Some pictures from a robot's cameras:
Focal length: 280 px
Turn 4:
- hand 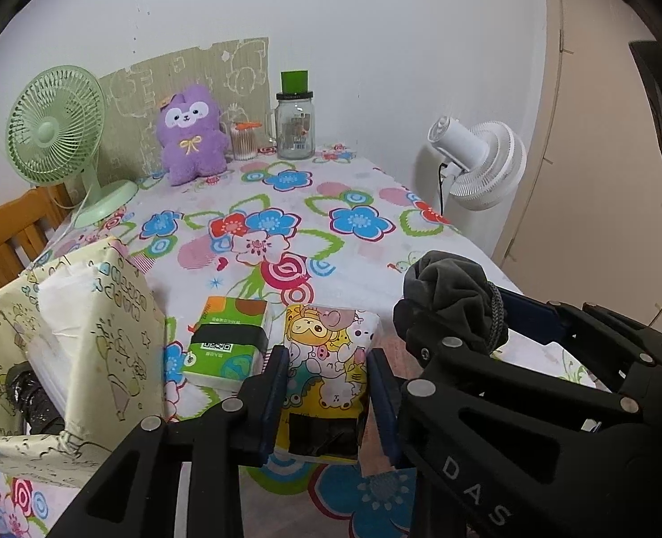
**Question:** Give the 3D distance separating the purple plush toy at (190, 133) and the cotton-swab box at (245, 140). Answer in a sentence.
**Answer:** From the purple plush toy at (190, 133) to the cotton-swab box at (245, 140) it is 12.3 centimetres.

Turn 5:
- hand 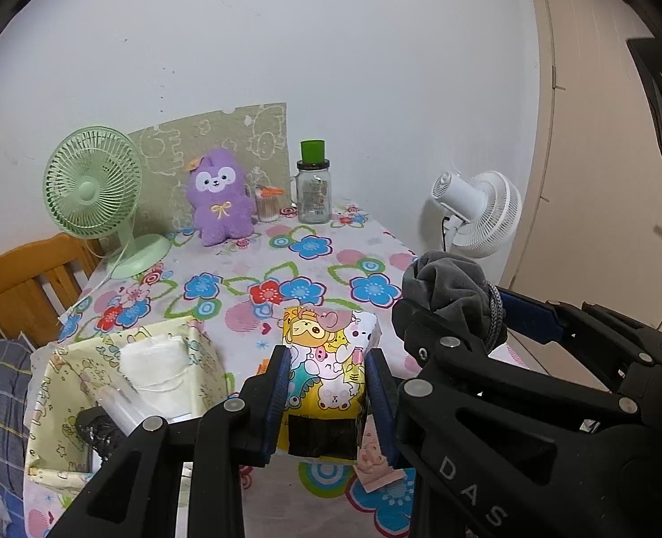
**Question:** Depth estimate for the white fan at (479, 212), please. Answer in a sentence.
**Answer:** The white fan at (479, 212) appears at a camera distance of 72.3 centimetres.

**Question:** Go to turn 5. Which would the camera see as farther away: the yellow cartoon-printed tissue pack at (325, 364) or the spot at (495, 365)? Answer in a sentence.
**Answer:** Between the yellow cartoon-printed tissue pack at (325, 364) and the spot at (495, 365), the more distant from the lens is the yellow cartoon-printed tissue pack at (325, 364).

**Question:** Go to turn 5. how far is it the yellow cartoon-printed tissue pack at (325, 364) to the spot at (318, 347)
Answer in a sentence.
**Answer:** The segment joining the yellow cartoon-printed tissue pack at (325, 364) and the spot at (318, 347) has a length of 1.0 centimetres.

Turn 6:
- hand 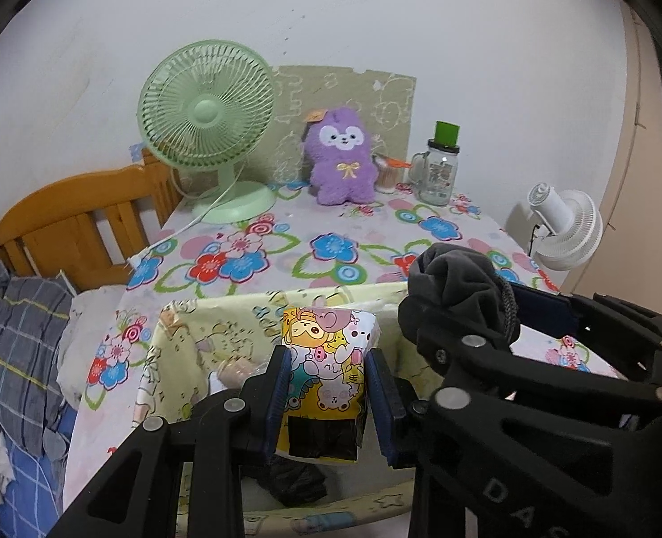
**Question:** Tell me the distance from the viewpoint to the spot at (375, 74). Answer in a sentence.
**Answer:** Seen from the camera, the spot at (375, 74) lies at a depth of 50.7 centimetres.

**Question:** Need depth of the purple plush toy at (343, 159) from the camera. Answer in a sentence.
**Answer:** As far as I can tell, the purple plush toy at (343, 159) is 50.8 centimetres from the camera.

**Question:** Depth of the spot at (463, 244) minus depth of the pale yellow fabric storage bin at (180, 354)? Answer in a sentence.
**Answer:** Relative to the camera, the spot at (463, 244) is deeper than the pale yellow fabric storage bin at (180, 354) by 27.6 centimetres.

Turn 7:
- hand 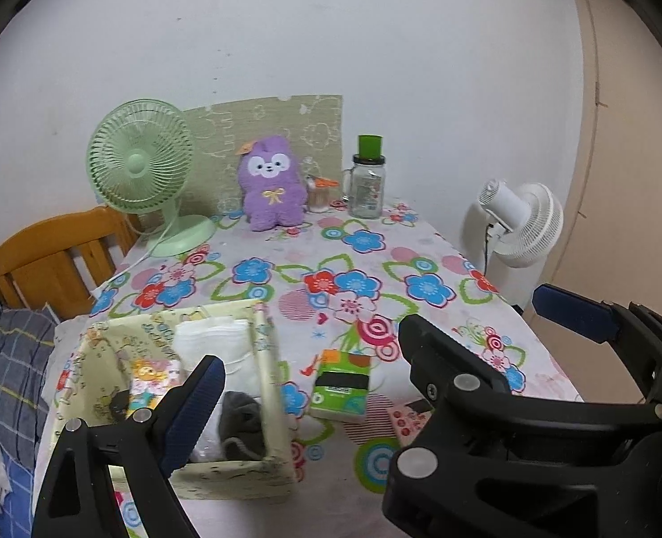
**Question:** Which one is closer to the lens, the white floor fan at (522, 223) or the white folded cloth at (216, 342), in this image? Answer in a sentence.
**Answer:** Between the white floor fan at (522, 223) and the white folded cloth at (216, 342), the one more in the foreground is the white folded cloth.

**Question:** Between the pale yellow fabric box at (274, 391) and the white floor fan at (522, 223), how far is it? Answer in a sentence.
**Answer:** The estimated distance from the pale yellow fabric box at (274, 391) to the white floor fan at (522, 223) is 81.8 centimetres.

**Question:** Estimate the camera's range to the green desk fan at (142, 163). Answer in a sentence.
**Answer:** Measured from the camera, the green desk fan at (142, 163) is 35.6 centimetres away.

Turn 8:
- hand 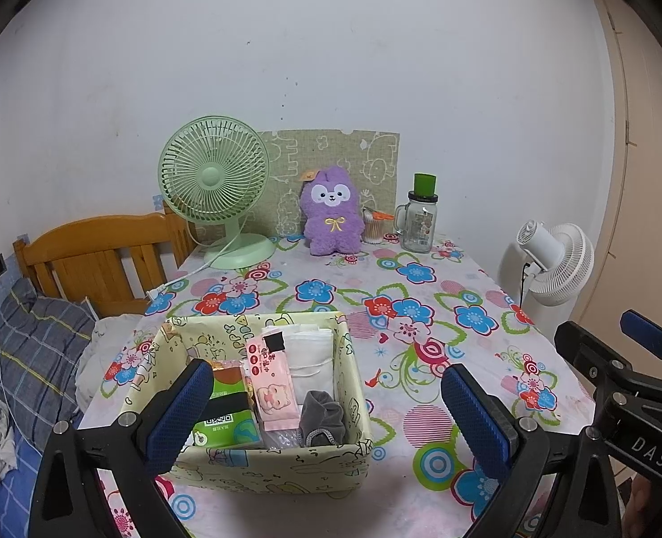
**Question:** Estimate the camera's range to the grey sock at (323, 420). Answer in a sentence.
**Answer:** Relative to the camera, the grey sock at (323, 420) sits at a depth of 19.7 centimetres.

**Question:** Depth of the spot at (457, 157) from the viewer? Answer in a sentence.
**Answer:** The estimated depth of the spot at (457, 157) from the camera is 68.9 centimetres.

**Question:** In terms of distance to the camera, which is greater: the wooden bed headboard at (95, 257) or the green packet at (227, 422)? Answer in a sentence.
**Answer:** Checking the wooden bed headboard at (95, 257) against the green packet at (227, 422), the farther from the camera turns out to be the wooden bed headboard.

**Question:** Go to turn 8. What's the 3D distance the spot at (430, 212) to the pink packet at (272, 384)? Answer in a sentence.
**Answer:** Measured in 3D, the distance from the spot at (430, 212) to the pink packet at (272, 384) is 53.2 centimetres.

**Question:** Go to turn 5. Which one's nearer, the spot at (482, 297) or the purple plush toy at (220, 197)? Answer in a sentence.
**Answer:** In the comparison between the spot at (482, 297) and the purple plush toy at (220, 197), the closer to the camera is the spot at (482, 297).

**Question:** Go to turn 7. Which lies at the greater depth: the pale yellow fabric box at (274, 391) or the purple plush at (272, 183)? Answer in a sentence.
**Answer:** Between the pale yellow fabric box at (274, 391) and the purple plush at (272, 183), the more distant from the lens is the purple plush.

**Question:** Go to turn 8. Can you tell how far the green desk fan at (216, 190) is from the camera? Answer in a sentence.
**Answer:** The z-distance from the camera to the green desk fan at (216, 190) is 45.9 centimetres.

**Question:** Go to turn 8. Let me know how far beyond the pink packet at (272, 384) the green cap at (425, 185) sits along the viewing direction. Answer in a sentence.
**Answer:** Compared with the pink packet at (272, 384), the green cap at (425, 185) is farther from the lens by 35.9 centimetres.

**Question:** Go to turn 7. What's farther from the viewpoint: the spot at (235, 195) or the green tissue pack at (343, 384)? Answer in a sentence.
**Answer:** Of the two, the spot at (235, 195) and the green tissue pack at (343, 384), the farther is the spot at (235, 195).

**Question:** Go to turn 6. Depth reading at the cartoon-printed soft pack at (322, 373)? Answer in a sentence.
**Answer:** The distance from the camera to the cartoon-printed soft pack at (322, 373) is 11.6 centimetres.

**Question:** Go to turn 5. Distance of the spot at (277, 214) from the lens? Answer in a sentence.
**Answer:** The spot at (277, 214) lies at roughly 66.0 centimetres from the camera.

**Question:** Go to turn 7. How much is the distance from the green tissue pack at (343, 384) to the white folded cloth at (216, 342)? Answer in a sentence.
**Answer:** The Euclidean distance from the green tissue pack at (343, 384) to the white folded cloth at (216, 342) measures 12.6 centimetres.

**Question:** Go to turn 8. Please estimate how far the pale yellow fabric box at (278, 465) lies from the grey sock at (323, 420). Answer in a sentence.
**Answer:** Between the pale yellow fabric box at (278, 465) and the grey sock at (323, 420), the distance is 5.9 centimetres.

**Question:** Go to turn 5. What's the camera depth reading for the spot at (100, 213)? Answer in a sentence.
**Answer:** As far as I can tell, the spot at (100, 213) is 35.7 centimetres from the camera.

